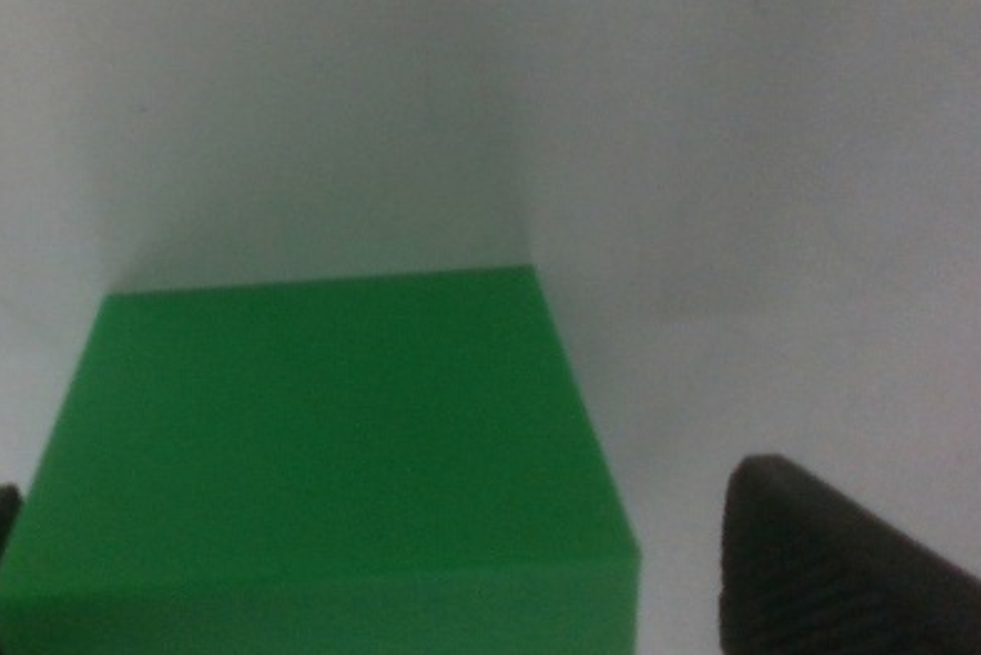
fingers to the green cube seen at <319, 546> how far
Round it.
roughly 3 cm

